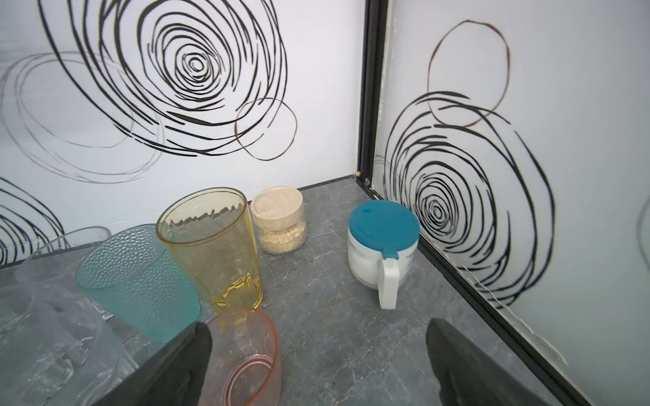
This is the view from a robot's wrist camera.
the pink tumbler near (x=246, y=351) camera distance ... 25 cm.
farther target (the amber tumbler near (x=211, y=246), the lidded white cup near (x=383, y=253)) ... The lidded white cup.
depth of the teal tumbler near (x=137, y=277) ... 20 cm.
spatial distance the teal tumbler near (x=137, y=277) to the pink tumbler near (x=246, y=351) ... 13 cm.
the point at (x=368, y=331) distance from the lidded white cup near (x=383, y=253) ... 9 cm.
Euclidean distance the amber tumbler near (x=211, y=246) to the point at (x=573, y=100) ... 34 cm.
